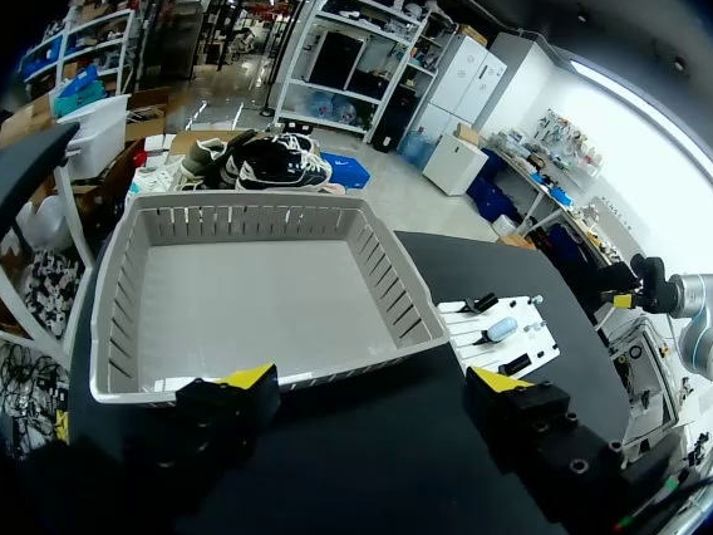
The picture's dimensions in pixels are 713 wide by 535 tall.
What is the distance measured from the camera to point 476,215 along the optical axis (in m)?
2.776

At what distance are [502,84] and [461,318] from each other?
12.536 feet

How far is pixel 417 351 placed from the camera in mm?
237

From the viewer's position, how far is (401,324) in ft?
1.053

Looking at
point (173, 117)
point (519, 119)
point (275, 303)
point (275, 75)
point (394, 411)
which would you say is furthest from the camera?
point (519, 119)

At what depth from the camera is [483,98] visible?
274.2 centimetres

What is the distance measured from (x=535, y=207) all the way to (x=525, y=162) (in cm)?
64.2

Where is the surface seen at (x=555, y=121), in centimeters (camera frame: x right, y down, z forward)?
(266.1, -203.2, 243.1)

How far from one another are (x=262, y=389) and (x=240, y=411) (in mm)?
20

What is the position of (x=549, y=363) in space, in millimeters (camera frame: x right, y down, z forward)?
(383, 194, 402)

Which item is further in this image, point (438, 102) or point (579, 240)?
point (438, 102)

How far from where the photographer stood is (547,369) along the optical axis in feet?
1.275

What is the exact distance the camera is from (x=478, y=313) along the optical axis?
1.356 feet

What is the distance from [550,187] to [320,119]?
112.00 inches

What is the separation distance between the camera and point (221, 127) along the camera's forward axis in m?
1.576

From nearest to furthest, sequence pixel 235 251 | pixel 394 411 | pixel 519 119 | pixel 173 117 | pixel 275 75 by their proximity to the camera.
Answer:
pixel 394 411 < pixel 235 251 < pixel 173 117 < pixel 275 75 < pixel 519 119

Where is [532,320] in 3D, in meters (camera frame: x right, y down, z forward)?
(0.369, 0.113, 0.460)

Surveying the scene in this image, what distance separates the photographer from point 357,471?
0.204 meters

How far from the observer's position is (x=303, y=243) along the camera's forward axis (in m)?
0.396

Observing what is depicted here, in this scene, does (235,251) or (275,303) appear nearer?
(275,303)

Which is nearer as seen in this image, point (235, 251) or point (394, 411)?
point (394, 411)

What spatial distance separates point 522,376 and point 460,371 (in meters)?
0.137

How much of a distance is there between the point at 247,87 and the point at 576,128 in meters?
4.928
